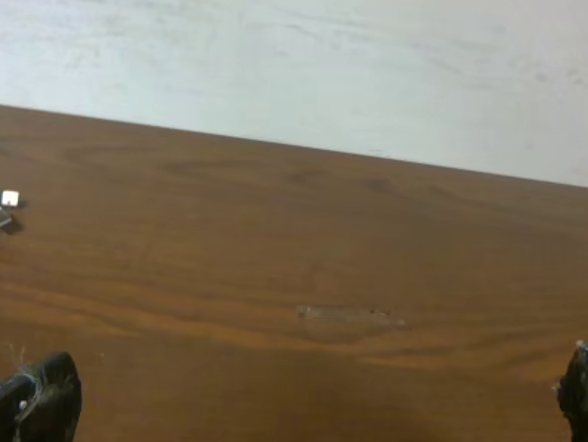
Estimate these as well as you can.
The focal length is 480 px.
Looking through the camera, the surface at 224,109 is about 59 cm away.
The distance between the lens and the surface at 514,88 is 57 cm.
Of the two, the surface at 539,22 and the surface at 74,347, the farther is the surface at 539,22.
